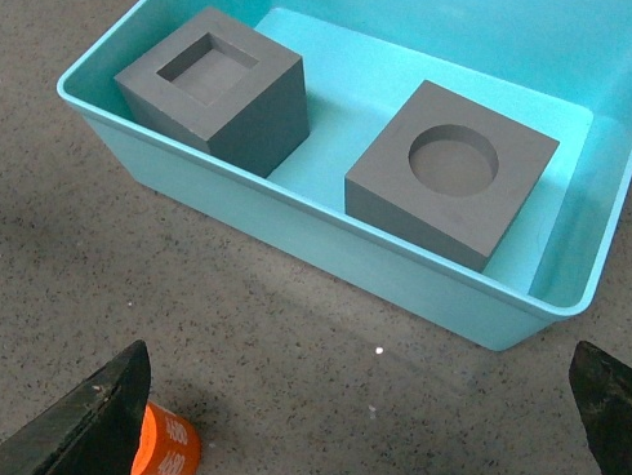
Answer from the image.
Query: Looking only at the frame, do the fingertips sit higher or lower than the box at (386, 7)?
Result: In the frame, the fingertips appear lower than the box at (386, 7).
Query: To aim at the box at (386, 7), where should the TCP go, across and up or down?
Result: Go 5.6 cm to the right and 2.5 cm up.
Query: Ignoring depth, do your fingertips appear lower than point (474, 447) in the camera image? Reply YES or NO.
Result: NO.
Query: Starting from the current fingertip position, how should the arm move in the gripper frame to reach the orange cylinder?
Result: Looks like 7.7 cm to the left, 15.0 cm down and 8.4 cm forward.
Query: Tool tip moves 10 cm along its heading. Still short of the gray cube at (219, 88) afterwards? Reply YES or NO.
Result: YES
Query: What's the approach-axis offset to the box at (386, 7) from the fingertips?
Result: 38.7 cm along the approach axis.
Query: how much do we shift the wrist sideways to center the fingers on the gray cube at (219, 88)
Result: 6.8 cm to the left, more or less.
